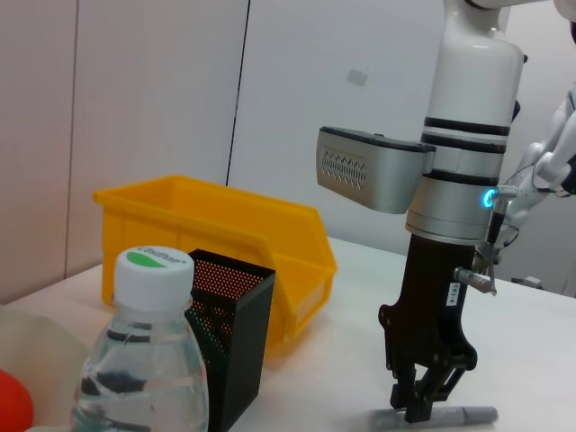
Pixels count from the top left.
Could you estimate how far pixel column 292, row 364 is from the camera? Roughly is fine. approx. 51 cm
Compute the depth of pixel column 473, row 310 in camera coordinates. Roughly is fine. approx. 70 cm
Does the camera see pixel column 206, row 343 from a shorter distance than pixel column 144, row 154? (Y/N) Y
For this image, determine the depth of pixel column 349, row 256. Roughly is fine. approx. 83 cm
Next, the distance between pixel column 296, row 180 and pixel column 110, row 414. Roughly is fine. approx. 74 cm
depth of pixel column 296, row 180
Roughly is fine. approx. 93 cm
